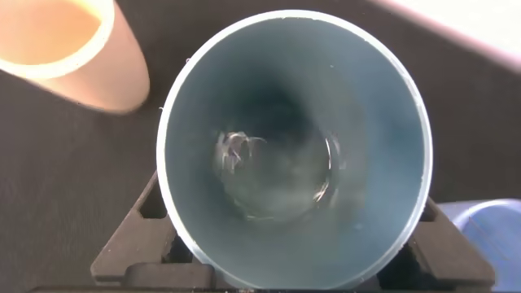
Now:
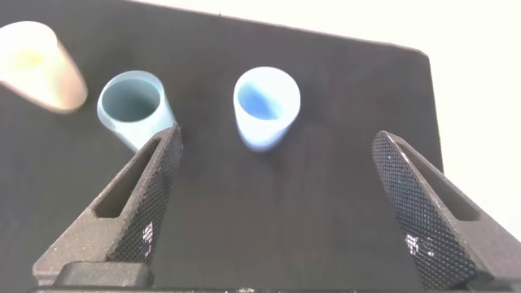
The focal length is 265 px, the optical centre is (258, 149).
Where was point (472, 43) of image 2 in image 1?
out of view
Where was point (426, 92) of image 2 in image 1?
out of view
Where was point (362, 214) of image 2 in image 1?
out of view
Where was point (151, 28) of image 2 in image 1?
out of view
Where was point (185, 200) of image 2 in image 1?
out of view
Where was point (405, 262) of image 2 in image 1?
out of view
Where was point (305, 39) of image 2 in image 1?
[516, 89]
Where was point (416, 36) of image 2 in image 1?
out of view
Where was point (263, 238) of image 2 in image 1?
out of view
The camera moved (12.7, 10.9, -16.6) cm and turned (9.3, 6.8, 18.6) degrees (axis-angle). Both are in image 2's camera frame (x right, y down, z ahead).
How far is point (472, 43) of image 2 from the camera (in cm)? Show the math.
Same point in image 1: out of view, so can't triangulate
Estimated depth ≈ 51.5 cm
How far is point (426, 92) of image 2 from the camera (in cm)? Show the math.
Same point in image 1: out of view, so can't triangulate
Estimated depth ≈ 46.7 cm
